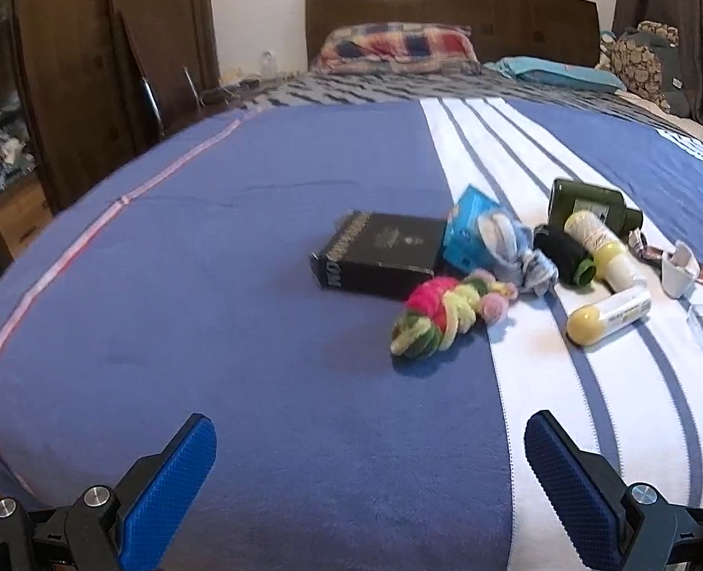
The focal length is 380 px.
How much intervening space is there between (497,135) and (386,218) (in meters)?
0.375

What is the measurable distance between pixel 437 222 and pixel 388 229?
0.116 ft

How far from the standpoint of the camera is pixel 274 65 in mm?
1737

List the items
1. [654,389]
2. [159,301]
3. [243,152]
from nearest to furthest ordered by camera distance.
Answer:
[654,389]
[159,301]
[243,152]

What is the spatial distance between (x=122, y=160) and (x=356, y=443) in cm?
155.5

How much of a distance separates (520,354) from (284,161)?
0.385 m

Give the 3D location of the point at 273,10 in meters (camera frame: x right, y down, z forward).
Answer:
(-0.428, -1.442, 1.571)

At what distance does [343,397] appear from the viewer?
0.560 feet

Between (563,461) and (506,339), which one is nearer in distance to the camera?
(563,461)

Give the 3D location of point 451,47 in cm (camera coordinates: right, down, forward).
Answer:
(37.3, -93.9, 123.9)

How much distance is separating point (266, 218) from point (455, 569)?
29.7cm

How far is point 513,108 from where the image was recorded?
0.697 m

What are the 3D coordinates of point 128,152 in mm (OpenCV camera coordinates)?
(-910, -551, 1292)

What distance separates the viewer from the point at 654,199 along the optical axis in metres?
0.322

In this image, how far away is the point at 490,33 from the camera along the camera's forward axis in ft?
4.710

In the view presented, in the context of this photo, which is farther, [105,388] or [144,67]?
[144,67]

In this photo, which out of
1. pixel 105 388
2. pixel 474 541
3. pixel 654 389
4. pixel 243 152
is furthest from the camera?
pixel 243 152

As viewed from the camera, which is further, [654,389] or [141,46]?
[141,46]

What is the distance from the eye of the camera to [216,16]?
1612 millimetres

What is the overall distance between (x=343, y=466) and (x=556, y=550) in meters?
0.100

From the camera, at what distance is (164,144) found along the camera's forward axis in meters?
0.640

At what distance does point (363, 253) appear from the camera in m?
0.227

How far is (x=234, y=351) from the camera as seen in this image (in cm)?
20.2
